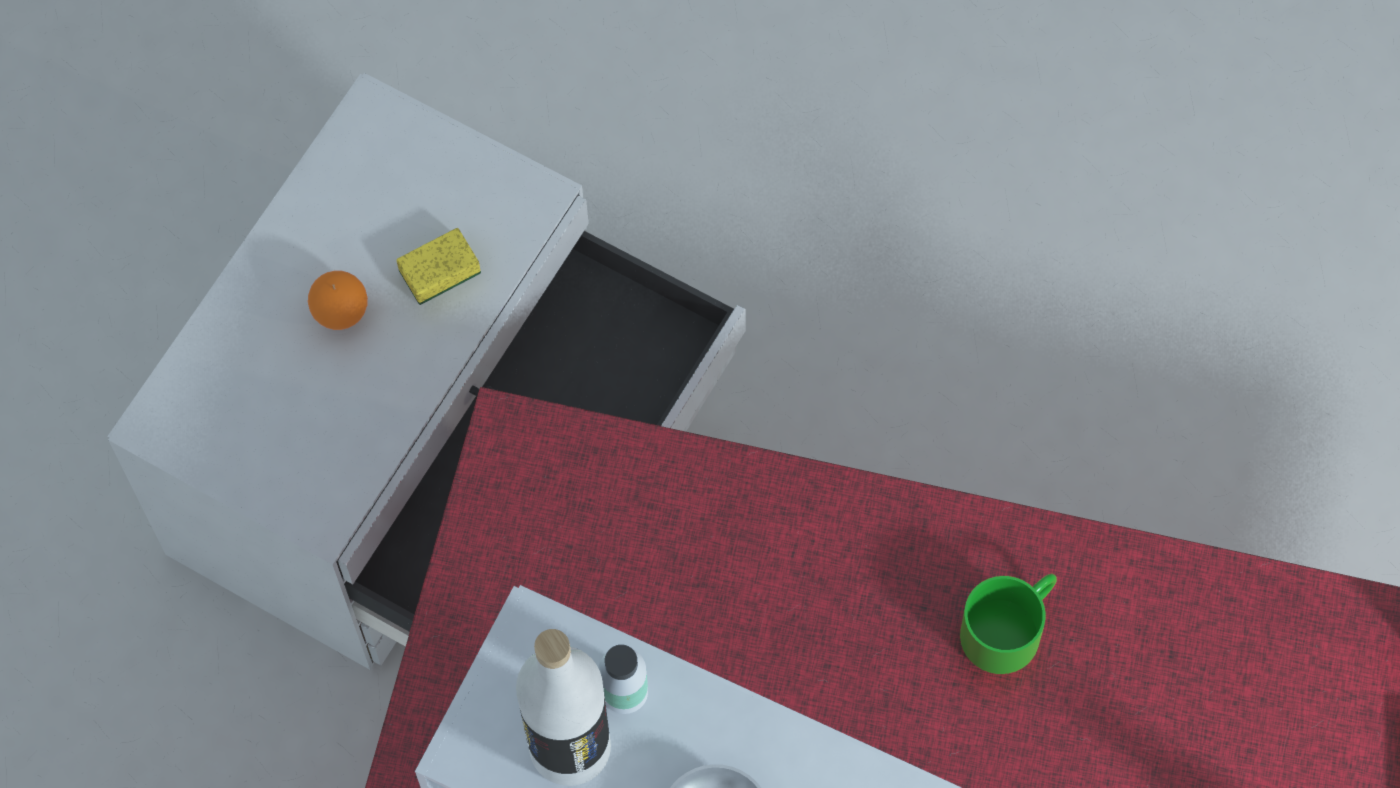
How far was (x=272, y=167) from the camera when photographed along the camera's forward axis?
4.37 metres

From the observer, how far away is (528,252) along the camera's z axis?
3863mm

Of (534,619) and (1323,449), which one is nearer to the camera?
(534,619)

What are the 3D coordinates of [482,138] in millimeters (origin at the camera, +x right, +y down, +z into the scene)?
(-271, -319, 3924)

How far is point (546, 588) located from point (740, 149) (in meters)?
1.06

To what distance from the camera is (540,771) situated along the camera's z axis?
2910mm

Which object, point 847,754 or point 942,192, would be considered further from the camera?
point 942,192

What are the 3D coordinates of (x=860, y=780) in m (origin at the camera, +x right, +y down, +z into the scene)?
(0.149, 0.358, 2.914)

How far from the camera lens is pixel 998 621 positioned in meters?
3.46

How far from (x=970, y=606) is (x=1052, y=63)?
47.89 inches

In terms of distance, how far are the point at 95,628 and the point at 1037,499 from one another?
124.9 cm

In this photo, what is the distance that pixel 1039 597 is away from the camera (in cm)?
340.0

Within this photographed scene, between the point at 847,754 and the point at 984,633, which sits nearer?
the point at 847,754

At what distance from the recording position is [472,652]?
136.36 inches

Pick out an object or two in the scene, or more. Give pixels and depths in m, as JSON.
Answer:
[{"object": "bottle", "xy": [623, 679], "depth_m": 2.867}]

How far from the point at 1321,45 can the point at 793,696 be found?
149.4cm

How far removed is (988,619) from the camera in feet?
11.37

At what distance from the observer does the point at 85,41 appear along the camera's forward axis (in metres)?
4.45
